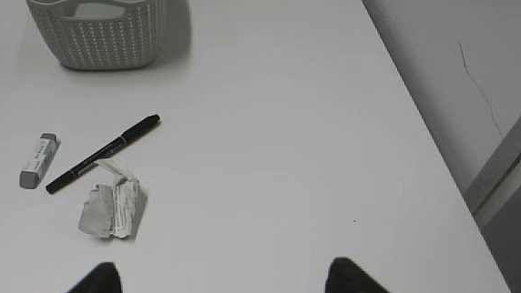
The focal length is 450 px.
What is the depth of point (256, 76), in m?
0.531
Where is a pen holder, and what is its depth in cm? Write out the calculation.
Location: (97, 35)
Edges: (42, 35), (162, 35)
Apparent span = 162 - 42 = 120 px
Physical span: about 12.9 cm
Distance from the camera = focal length * physical span / apparent span = 450 * 12.9 / 120 = 48.4 cm
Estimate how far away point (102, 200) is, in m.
0.377
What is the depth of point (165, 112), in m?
0.490
